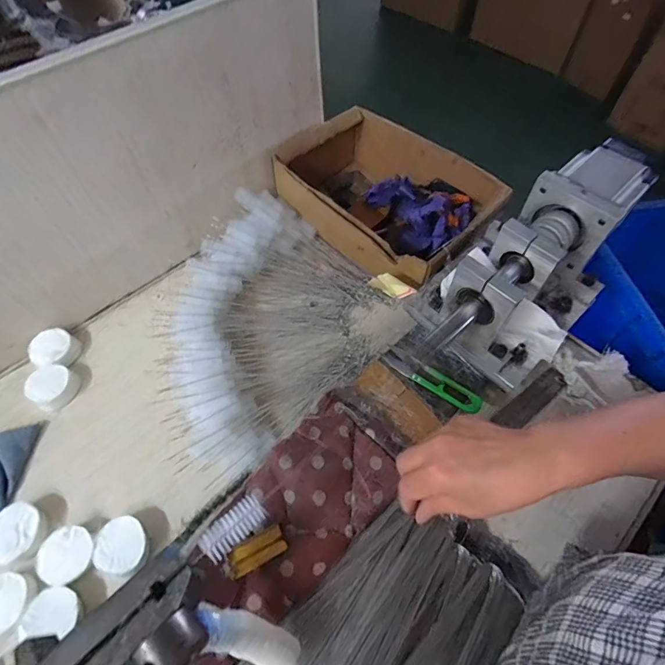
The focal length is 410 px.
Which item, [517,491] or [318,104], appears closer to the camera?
[517,491]

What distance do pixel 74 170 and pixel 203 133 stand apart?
151 millimetres

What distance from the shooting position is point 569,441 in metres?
0.30

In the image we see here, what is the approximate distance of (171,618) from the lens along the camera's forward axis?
24.2cm

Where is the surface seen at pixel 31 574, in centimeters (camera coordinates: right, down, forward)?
(-27.9, 22.4, 38.1)

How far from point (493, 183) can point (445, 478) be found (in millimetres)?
419

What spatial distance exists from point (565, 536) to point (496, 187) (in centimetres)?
42.6

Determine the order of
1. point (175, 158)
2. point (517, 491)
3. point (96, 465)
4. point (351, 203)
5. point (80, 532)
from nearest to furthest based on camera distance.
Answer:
point (517, 491) → point (80, 532) → point (96, 465) → point (175, 158) → point (351, 203)

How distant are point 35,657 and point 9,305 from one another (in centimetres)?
37.0

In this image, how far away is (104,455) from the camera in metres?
0.45

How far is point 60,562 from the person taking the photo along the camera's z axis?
376 mm

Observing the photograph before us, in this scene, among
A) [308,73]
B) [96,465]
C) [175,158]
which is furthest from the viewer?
[308,73]

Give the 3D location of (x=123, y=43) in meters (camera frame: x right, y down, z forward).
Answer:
(-0.196, -0.271, 0.386)

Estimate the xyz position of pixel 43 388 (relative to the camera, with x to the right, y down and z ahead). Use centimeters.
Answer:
(-32.8, 6.3, 46.7)

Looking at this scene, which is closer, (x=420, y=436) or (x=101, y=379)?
(x=420, y=436)

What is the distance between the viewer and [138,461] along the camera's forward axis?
44.1 cm

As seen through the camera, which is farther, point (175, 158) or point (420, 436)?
point (175, 158)

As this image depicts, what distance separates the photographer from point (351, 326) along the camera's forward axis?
1.753 feet

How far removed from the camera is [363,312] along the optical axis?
547 millimetres

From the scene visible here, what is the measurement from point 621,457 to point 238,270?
43.8 cm

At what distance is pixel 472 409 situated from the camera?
16.81 inches

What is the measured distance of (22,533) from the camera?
15.20 inches

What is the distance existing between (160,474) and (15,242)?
285 millimetres
